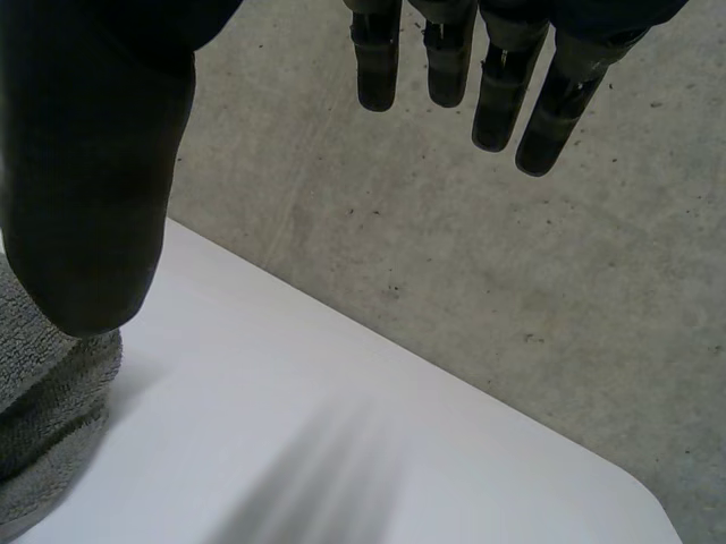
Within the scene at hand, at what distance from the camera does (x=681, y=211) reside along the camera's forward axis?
556 millimetres

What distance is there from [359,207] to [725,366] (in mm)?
530

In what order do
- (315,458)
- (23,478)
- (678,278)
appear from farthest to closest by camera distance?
(678,278)
(315,458)
(23,478)

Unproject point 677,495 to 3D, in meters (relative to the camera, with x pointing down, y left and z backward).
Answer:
(0.316, -0.442, -0.614)

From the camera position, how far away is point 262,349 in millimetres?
525

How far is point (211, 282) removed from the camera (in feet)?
2.031

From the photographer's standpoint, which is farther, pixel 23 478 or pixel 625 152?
pixel 625 152

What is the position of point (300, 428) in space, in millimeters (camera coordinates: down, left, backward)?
(158, 58, -440)

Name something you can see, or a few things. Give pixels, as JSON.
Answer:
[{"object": "towel", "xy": [45, 419]}]

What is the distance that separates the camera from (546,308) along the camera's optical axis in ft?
2.040

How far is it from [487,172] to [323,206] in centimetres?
24.5

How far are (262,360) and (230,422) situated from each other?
10.4 cm

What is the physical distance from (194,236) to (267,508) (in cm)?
50.2

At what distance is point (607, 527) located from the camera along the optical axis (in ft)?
1.573

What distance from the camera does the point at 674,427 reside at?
0.600 meters

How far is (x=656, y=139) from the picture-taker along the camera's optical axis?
0.551 metres

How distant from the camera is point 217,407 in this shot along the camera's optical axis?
41.7 centimetres

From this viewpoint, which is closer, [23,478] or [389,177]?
[23,478]
